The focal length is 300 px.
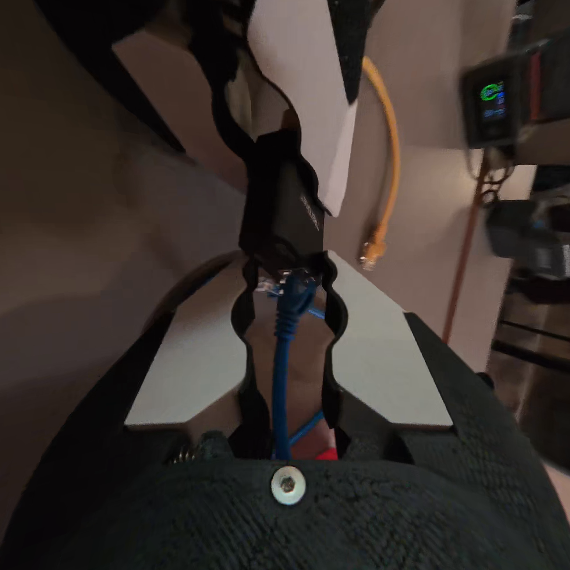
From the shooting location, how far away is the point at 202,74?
3.82 inches

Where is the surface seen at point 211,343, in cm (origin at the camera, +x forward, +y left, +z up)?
(8.4, 2.0, -1.6)

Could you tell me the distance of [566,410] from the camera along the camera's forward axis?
291.4cm

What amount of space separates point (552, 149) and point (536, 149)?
0.017m

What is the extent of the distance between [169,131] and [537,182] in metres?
2.198

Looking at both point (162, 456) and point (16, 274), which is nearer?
point (162, 456)

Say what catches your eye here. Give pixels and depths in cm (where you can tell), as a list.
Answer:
- loose orange cord (396, 155)
- switch (282, 209): 10.7 cm
- beige table (52, 232): 13.6 cm
- lit screen (492, 102): 27.4 cm
- blue plug (295, 303): 12.8 cm

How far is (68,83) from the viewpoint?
0.418 ft

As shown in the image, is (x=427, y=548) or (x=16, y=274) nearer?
(x=427, y=548)

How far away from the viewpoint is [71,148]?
133mm

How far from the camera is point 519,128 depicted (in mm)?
272

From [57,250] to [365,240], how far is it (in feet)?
0.696

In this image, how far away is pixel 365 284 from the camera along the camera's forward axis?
108mm

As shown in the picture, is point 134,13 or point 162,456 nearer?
point 162,456

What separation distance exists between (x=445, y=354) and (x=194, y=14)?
13.4cm

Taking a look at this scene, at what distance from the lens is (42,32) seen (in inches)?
4.71

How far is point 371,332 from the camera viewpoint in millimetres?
87

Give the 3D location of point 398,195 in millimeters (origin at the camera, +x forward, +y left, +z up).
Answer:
(269, -105, 82)
